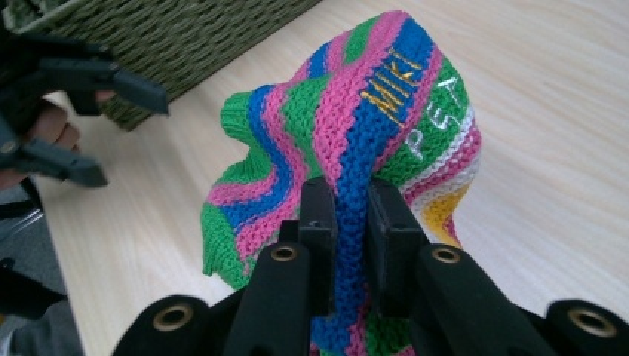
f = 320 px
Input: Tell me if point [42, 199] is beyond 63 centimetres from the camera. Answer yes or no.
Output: No
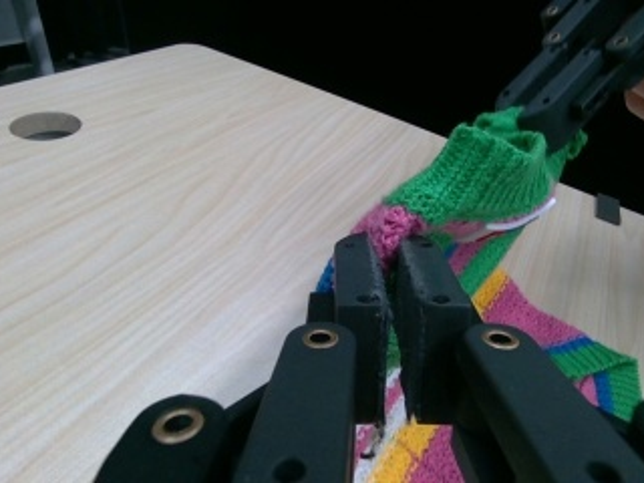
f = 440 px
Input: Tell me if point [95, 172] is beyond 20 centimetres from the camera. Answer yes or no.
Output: Yes
